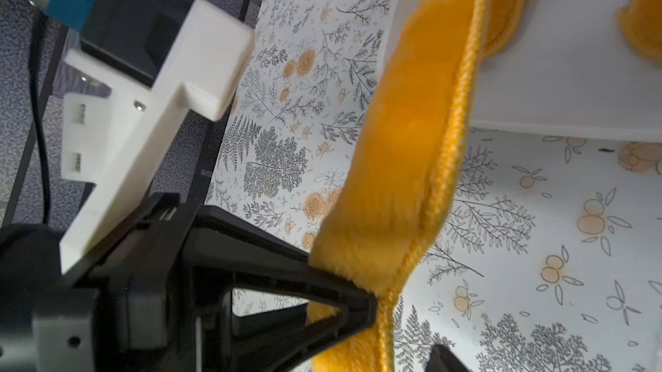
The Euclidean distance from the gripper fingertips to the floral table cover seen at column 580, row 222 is 20.4 centimetres.
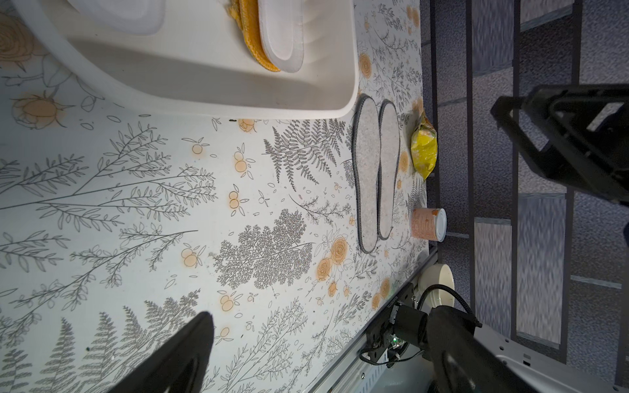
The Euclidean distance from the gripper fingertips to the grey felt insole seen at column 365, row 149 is 33.1 centimetres.
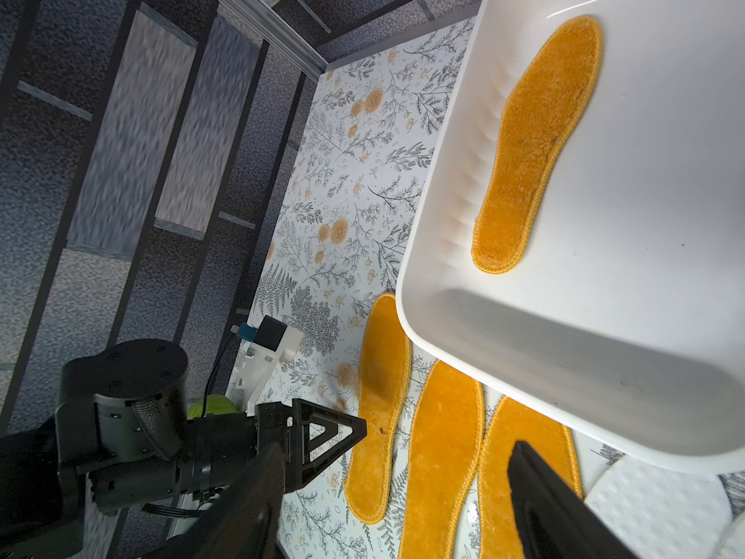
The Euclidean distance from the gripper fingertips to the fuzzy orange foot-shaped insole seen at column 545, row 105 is 32.6 centimetres.
